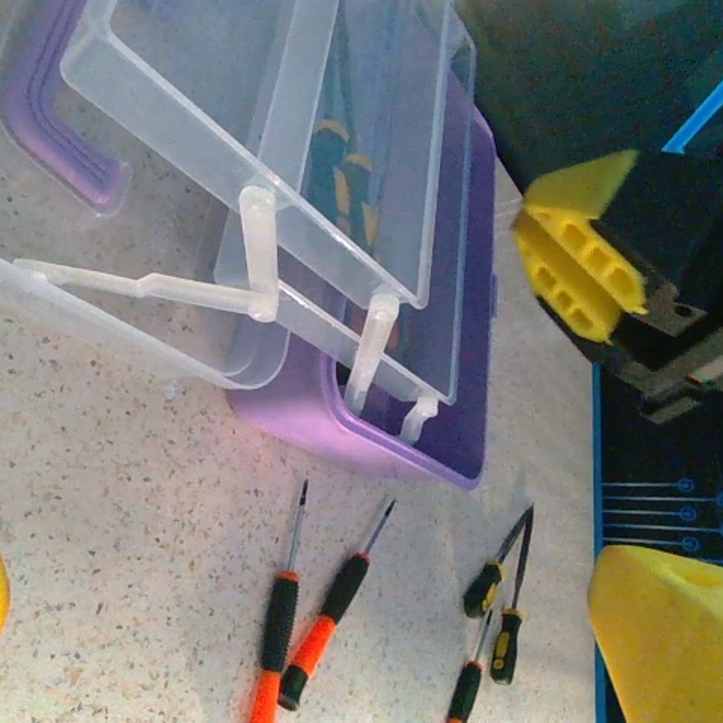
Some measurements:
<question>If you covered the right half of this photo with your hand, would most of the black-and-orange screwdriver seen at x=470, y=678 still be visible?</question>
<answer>no</answer>
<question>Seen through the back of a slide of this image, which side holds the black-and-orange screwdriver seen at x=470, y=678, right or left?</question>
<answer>left</answer>
